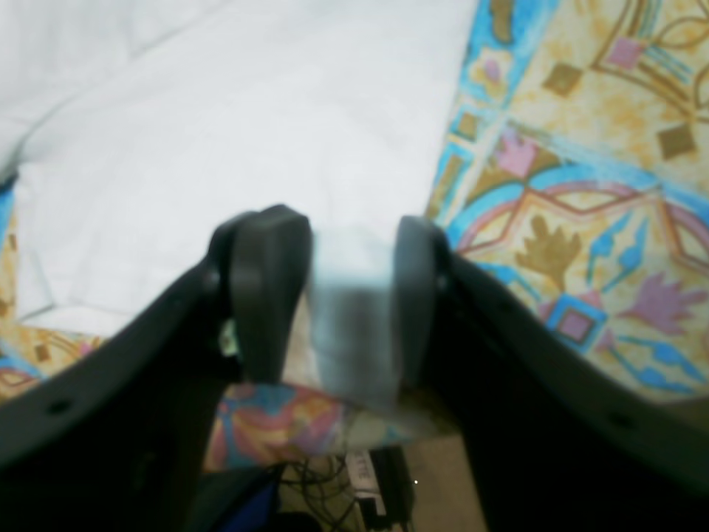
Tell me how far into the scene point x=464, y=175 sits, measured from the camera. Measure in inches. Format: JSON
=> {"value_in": 5.0}
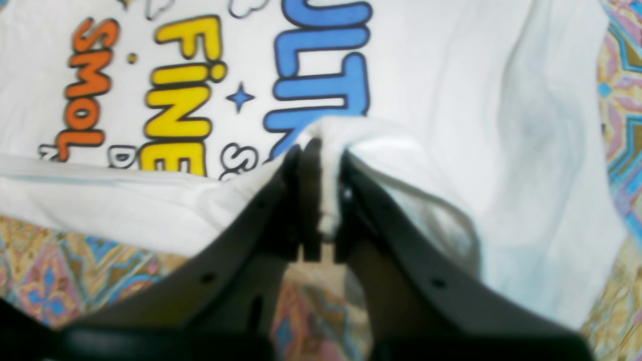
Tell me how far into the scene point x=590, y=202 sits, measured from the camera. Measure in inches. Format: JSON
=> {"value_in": 6.2}
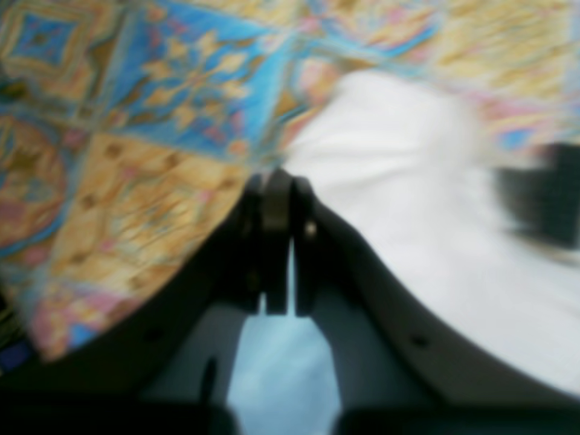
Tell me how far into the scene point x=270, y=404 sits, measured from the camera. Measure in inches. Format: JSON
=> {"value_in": 7.2}
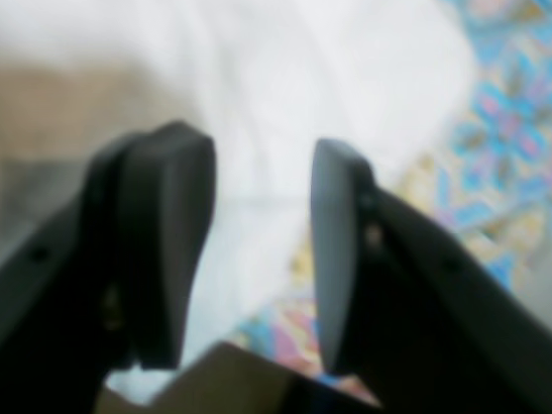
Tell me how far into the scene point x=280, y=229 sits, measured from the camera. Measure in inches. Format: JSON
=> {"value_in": 9.1}
